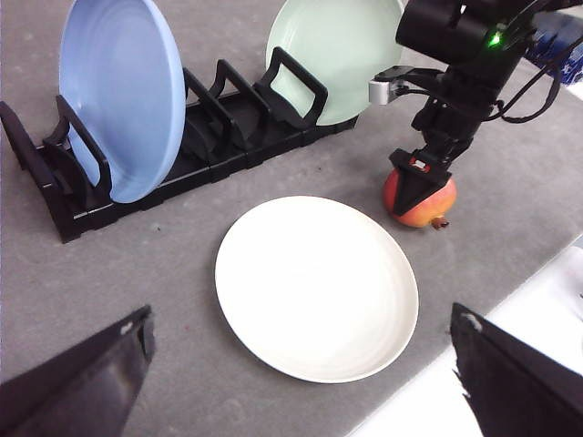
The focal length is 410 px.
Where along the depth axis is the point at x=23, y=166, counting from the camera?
About 43.3cm
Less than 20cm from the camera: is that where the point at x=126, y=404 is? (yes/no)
Yes
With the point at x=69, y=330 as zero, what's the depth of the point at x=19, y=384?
About -26.9cm
